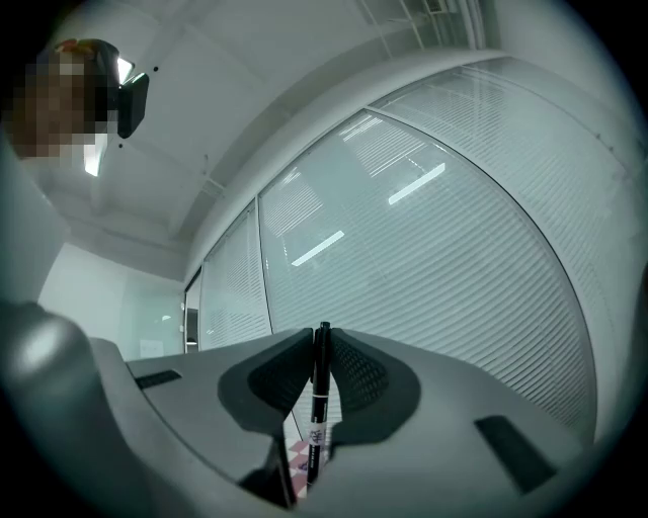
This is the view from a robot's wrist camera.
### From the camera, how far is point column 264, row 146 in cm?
The depth is 158.7cm.

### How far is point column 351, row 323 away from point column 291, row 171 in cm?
Approximately 104.7cm.

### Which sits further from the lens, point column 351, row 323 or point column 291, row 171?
Probably point column 291, row 171.

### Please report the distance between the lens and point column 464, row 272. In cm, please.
34.1cm.

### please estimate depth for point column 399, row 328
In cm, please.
I'd say 39.9cm.

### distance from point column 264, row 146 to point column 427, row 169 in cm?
Somewhere around 190.1cm.

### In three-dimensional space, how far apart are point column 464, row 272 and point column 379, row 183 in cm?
About 45.7cm.

